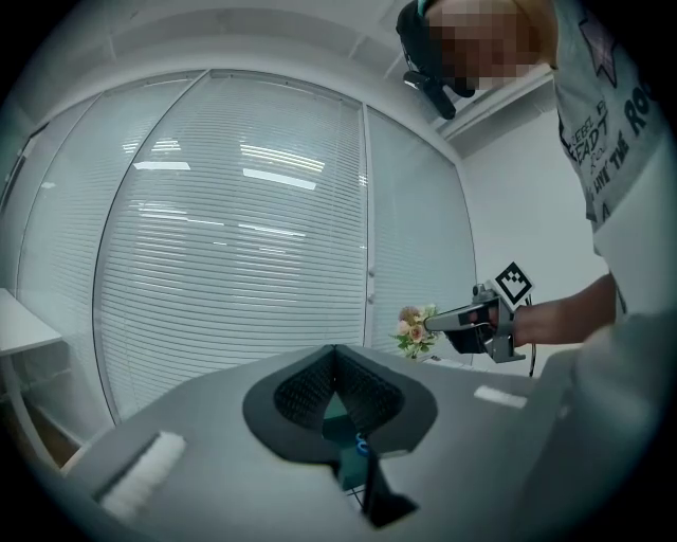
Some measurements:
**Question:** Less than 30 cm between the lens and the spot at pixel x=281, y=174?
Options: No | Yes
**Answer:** No

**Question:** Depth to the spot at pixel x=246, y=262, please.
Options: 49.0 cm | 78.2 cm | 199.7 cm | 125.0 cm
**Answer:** 49.0 cm

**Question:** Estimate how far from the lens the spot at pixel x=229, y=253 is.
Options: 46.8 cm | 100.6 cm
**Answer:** 46.8 cm

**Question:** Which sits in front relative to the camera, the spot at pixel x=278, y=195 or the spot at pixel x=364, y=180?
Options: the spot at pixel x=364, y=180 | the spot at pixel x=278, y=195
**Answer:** the spot at pixel x=278, y=195

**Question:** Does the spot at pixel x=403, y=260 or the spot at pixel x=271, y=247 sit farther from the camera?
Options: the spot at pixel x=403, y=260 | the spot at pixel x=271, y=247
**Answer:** the spot at pixel x=403, y=260

